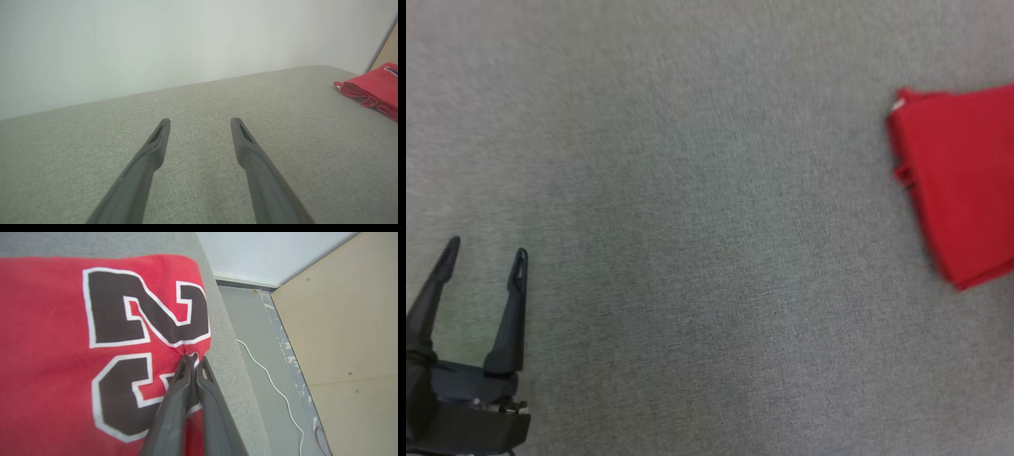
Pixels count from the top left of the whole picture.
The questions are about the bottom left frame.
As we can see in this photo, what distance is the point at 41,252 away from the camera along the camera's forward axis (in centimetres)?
10.9

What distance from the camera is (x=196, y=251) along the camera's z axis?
8.06 inches

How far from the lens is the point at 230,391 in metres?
0.169

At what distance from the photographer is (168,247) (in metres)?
0.178

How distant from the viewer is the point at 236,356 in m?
0.189

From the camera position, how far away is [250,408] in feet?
0.584

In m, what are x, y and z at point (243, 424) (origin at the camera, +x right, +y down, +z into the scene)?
(0.048, 0.076, 0.165)

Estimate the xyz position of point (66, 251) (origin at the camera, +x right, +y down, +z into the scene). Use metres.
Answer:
(-0.109, -0.085, 0.119)

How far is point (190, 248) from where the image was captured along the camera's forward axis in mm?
200

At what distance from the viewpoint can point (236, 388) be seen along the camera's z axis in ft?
0.572

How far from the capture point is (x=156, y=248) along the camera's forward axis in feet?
0.552

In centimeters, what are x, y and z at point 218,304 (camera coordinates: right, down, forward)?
(2.5, -6.6, 19.8)
